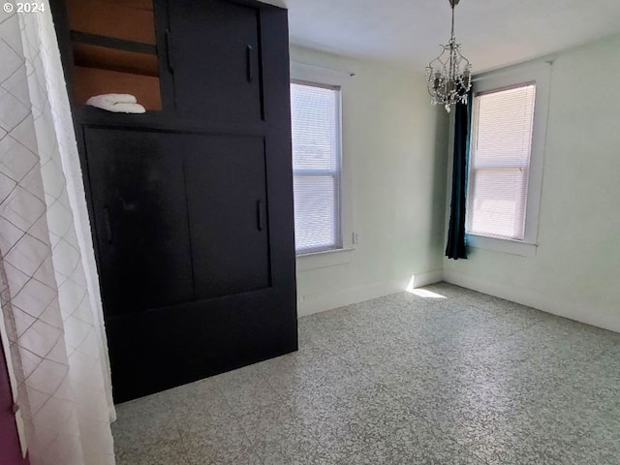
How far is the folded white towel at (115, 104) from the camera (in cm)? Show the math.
Edges: (85, 102), (144, 107)
Physical size ≈ 31.3 cm
Apparent size = √((144 - 85)² + (107 - 102)²) = 59 px
Focal length ≈ 320 px
Depth = focal length · physical size / apparent size = 320 · 31.3 / 59 = 169.8 cm
